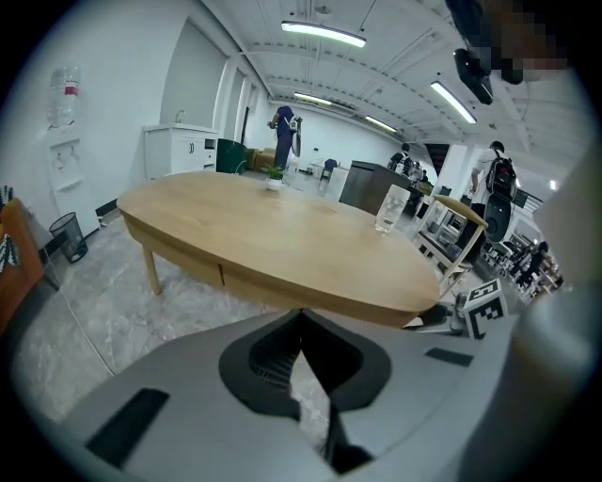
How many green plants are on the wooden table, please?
One plant
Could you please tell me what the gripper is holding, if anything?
The gripper is not holding anything.
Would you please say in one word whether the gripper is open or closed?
Closed
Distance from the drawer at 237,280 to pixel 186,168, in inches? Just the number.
74.9
